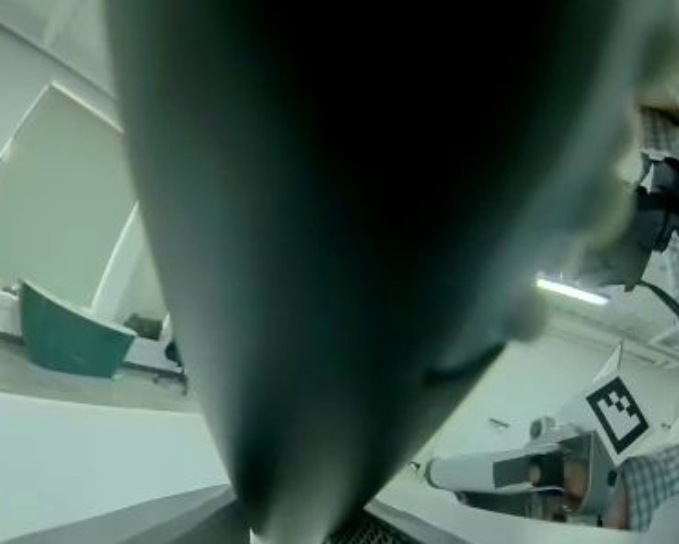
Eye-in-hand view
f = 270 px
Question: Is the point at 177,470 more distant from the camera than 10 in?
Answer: Yes.

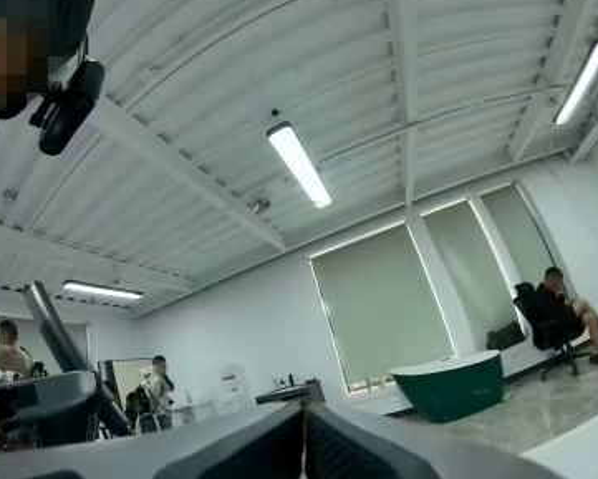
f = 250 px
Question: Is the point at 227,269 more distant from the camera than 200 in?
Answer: No.

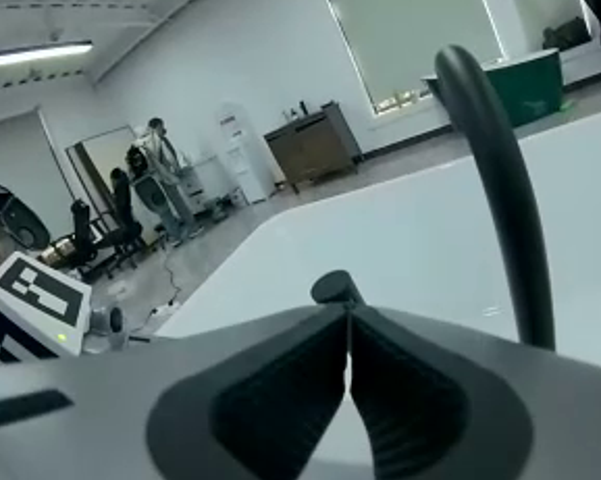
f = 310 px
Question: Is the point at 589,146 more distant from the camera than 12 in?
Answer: Yes.

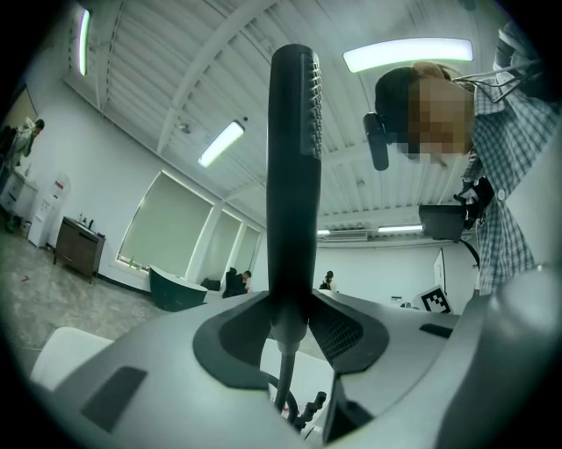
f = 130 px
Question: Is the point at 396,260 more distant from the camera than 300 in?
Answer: No.

